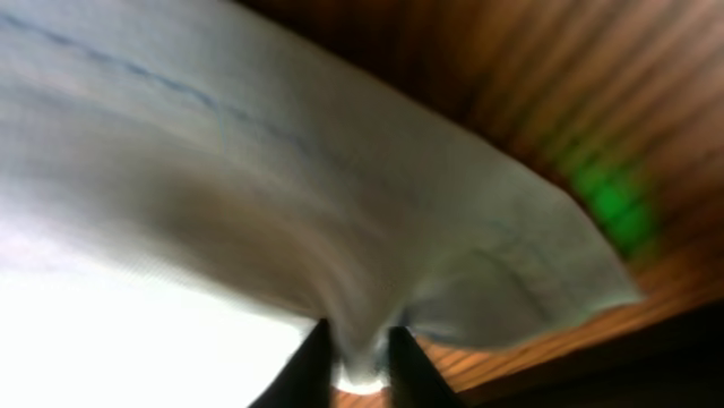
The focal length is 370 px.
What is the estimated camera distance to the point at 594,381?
92mm

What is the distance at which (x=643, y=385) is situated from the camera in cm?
8.1

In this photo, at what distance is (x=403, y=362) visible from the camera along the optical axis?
0.222 ft
